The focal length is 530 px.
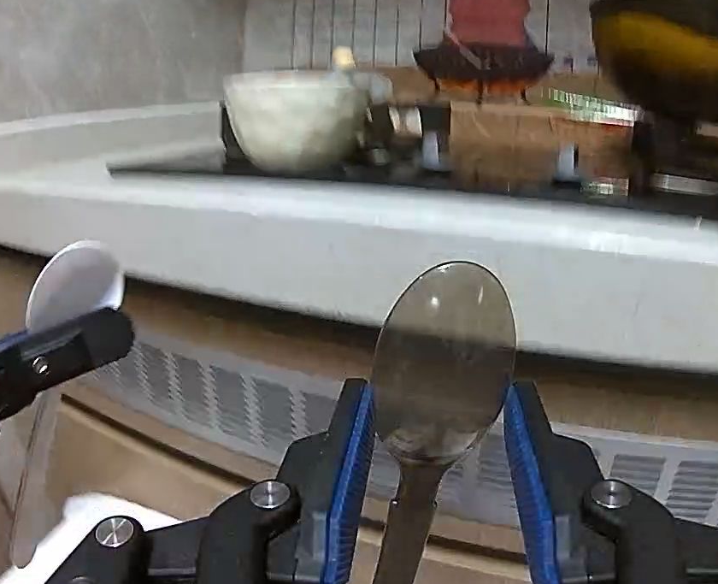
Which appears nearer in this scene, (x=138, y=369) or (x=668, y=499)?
(x=668, y=499)

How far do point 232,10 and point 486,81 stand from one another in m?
0.493

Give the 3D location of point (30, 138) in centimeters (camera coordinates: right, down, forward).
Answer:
(-42.5, -18.1, 55.2)

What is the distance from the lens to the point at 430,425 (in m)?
0.126

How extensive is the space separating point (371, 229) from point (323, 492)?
0.169m

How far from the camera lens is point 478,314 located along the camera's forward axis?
0.137 meters

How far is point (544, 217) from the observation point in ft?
0.802

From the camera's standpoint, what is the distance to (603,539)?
7.2cm

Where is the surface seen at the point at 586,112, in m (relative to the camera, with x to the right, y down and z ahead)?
(0.336, -0.268, 0.699)

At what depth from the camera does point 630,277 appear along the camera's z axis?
19.9cm

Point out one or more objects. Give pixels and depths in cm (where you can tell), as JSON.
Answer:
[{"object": "metal spoon", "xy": [438, 378], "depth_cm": 13.1}, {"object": "plastic spoon", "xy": [75, 282]}]

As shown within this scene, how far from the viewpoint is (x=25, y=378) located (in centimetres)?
13.3

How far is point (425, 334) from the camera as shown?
0.136m

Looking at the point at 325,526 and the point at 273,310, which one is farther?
the point at 273,310

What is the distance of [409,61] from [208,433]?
0.660 m

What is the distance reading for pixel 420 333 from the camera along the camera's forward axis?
136 millimetres

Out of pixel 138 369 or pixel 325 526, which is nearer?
pixel 325 526

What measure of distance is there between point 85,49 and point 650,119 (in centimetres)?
70.1
